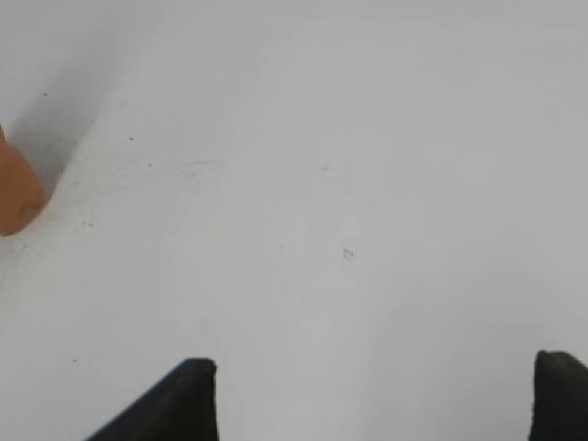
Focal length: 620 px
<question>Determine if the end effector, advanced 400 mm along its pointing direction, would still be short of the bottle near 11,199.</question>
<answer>no</answer>
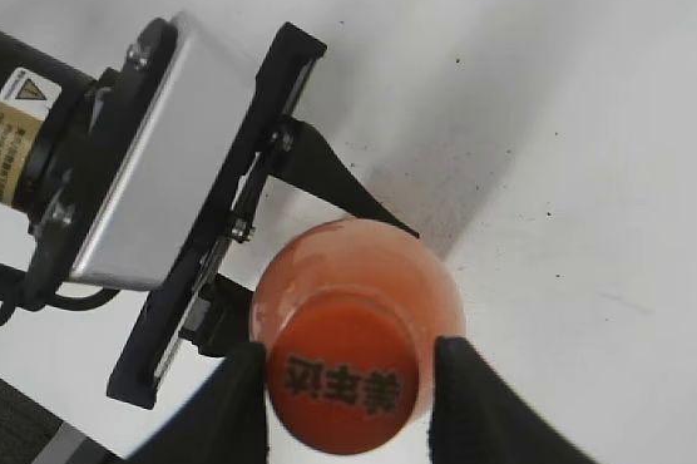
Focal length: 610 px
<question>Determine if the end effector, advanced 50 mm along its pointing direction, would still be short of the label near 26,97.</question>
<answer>yes</answer>
